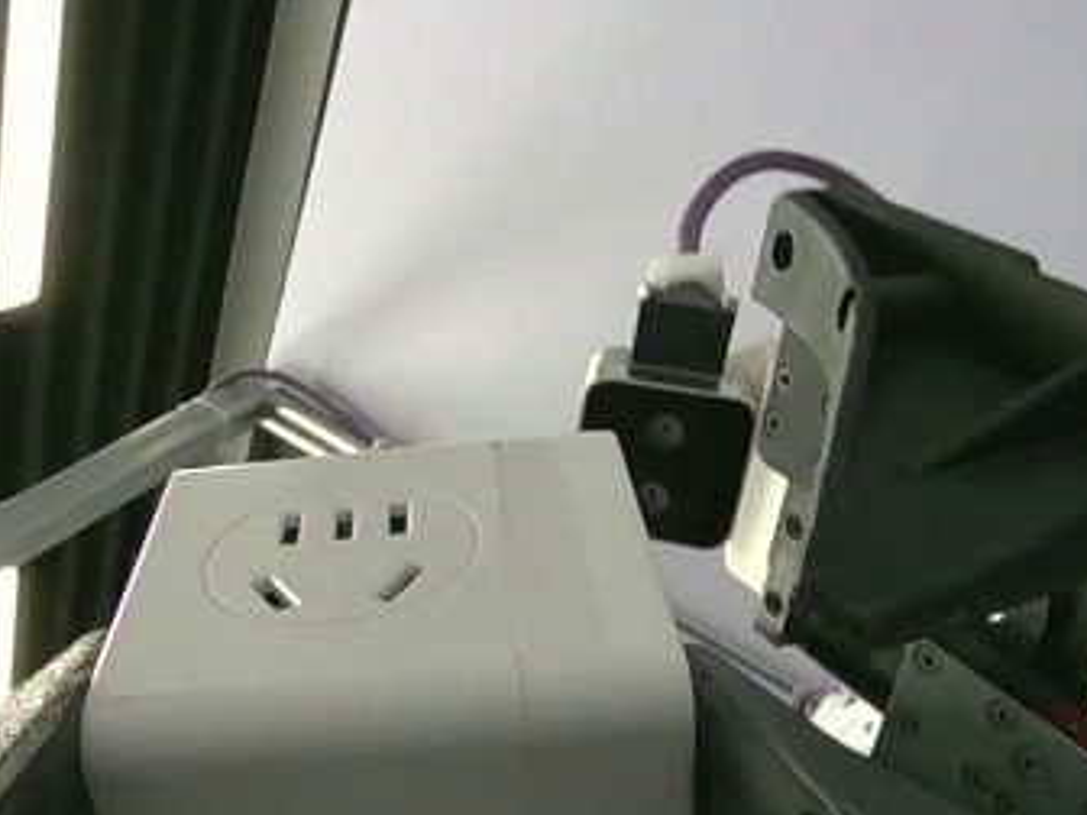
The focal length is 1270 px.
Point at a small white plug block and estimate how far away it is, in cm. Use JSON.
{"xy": [386, 729], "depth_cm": 11.8}
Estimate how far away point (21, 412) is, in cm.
313.5
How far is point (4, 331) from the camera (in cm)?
296.0
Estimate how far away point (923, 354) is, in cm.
21.1
